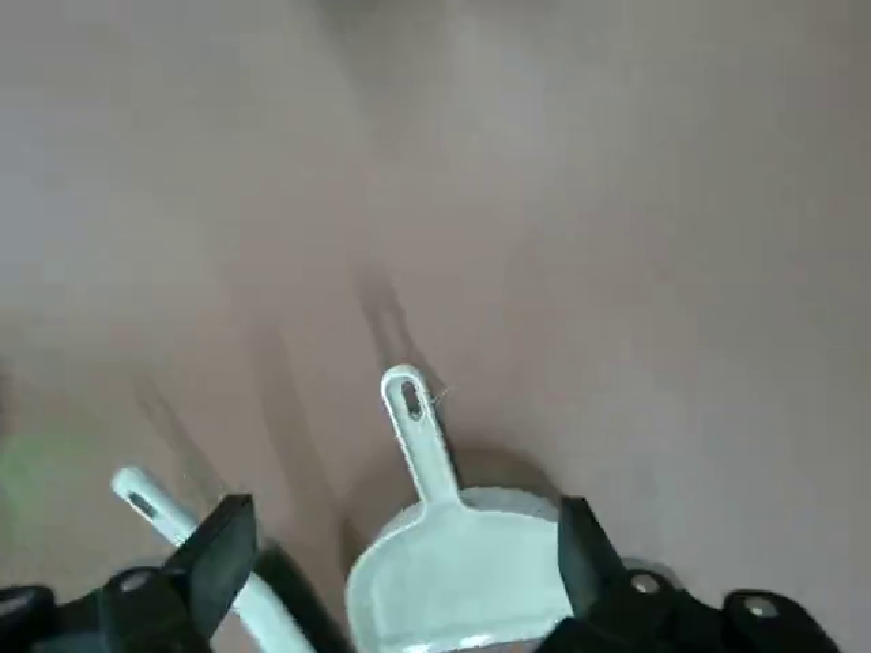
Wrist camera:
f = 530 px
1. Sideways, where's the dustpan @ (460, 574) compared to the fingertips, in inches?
Looks like 0.9 in right.
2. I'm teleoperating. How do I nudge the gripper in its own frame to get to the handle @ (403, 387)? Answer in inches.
The gripper should go 1.0 in left, 1.1 in down and 10.8 in forward.
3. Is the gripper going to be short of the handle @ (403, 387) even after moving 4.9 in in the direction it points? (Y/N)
Y
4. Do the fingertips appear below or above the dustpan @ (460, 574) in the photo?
In the photo, the fingertips are above the dustpan @ (460, 574).
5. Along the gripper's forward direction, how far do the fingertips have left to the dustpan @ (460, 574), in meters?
Roughly 0.281 m ahead of the tips.
